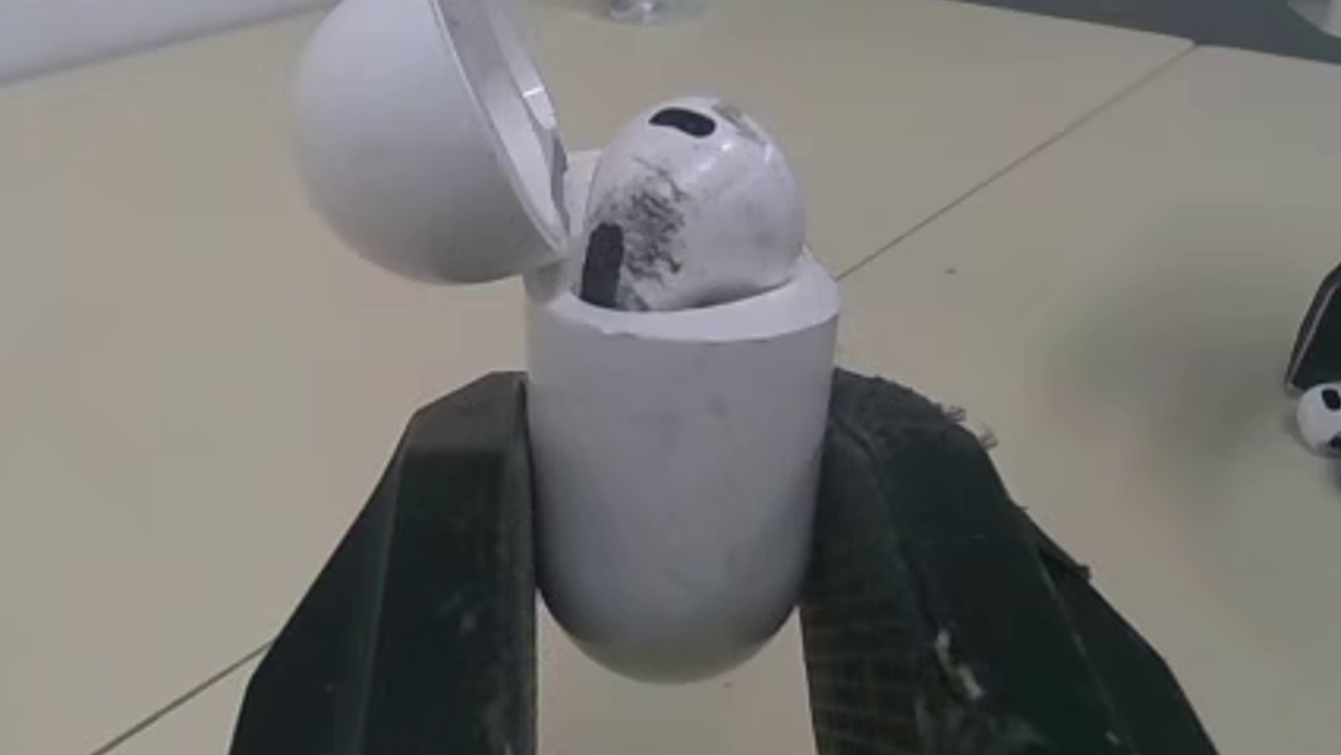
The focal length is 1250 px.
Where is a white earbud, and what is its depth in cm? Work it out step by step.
Pixel: (697, 212)
Opposite edges: (590, 204), (801, 204)
Size in pixels = 801 - 590 = 211 px
Actual size ≈ 1.3 cm
Distance from the camera = focal length * actual size / size in pixels = 1250 * 1.3 / 211 = 7.7 cm
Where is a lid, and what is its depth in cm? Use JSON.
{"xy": [429, 158], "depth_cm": 7.3}
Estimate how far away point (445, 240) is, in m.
0.08
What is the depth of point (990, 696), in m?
0.06
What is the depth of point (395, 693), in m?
0.06
